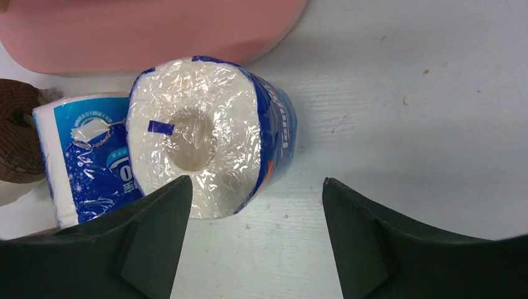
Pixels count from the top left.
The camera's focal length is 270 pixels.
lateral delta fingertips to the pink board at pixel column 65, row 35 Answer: 22.1 cm to the left.
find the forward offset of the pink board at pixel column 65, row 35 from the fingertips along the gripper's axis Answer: Approx. 21.3 cm.
